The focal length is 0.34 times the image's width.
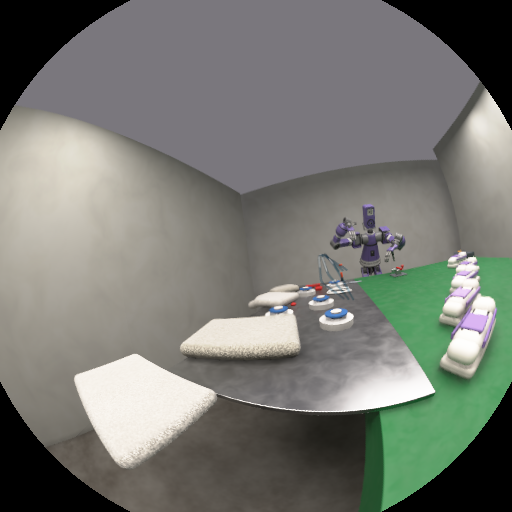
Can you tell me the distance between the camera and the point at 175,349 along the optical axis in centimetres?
133.7

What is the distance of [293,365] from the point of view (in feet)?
1.150

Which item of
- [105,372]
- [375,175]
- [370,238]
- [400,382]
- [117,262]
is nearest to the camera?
[400,382]

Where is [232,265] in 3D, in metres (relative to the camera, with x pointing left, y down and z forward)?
(0.347, 0.140, 2.519)

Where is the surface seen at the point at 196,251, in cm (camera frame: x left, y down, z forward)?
(67.5, -5.1, 186.8)

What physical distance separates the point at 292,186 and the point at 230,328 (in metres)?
3.172

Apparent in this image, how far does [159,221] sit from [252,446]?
6.237 ft

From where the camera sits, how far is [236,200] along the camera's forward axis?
9.603ft

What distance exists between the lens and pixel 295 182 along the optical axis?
312.3 centimetres

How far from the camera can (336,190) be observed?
2803 millimetres

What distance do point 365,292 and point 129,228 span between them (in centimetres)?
174.6

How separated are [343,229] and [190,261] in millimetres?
1603

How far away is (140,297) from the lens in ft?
3.770

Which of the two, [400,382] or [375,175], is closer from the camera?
[400,382]

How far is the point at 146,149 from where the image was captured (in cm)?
126.5

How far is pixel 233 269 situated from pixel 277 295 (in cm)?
159.0

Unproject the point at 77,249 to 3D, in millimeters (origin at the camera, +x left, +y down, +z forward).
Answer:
(1203, -44, 706)

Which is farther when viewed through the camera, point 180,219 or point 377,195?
point 377,195

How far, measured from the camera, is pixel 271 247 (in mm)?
3367

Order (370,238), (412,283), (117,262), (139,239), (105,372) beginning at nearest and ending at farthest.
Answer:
(105,372) < (412,283) < (117,262) < (139,239) < (370,238)

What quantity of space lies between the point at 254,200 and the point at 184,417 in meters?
3.620

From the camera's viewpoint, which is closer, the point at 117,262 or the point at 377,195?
the point at 117,262

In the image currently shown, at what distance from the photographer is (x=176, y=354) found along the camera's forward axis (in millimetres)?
1329
